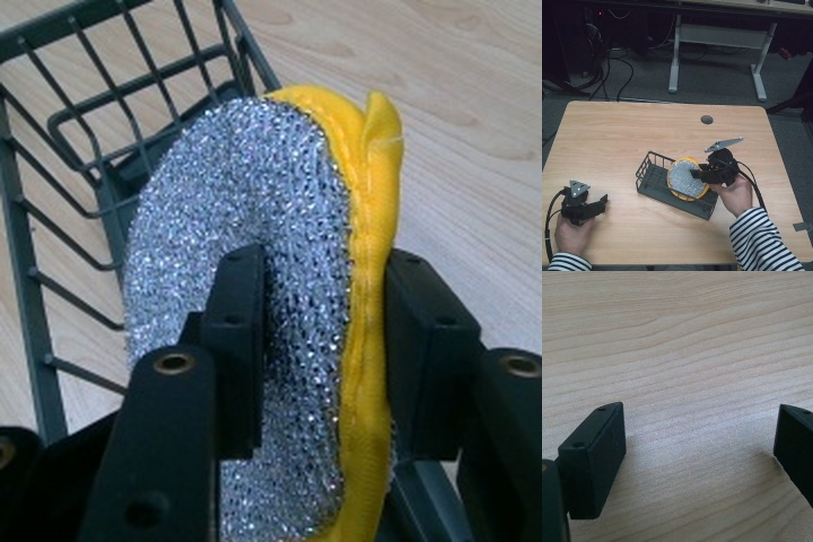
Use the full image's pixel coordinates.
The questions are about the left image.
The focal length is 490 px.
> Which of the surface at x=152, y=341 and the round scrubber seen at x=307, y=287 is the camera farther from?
the surface at x=152, y=341
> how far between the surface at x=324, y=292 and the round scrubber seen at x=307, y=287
0.3 cm
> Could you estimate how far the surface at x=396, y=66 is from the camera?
27.6 cm
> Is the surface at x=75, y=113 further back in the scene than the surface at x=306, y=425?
yep
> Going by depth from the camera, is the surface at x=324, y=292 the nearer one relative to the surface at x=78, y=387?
yep
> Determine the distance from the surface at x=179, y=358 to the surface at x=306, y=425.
3.0 cm
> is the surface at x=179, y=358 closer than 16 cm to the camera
yep
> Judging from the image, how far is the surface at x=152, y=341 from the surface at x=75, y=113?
12.9 cm
